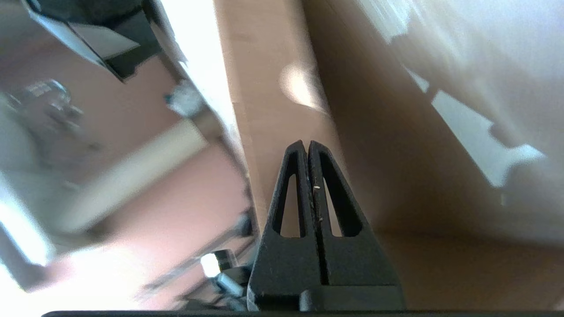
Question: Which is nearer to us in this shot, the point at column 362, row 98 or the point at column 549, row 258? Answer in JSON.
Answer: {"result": "point at column 549, row 258"}

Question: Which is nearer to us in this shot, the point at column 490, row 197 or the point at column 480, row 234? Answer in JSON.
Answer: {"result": "point at column 490, row 197"}

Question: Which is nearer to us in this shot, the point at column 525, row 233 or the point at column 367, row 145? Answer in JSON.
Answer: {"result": "point at column 525, row 233"}

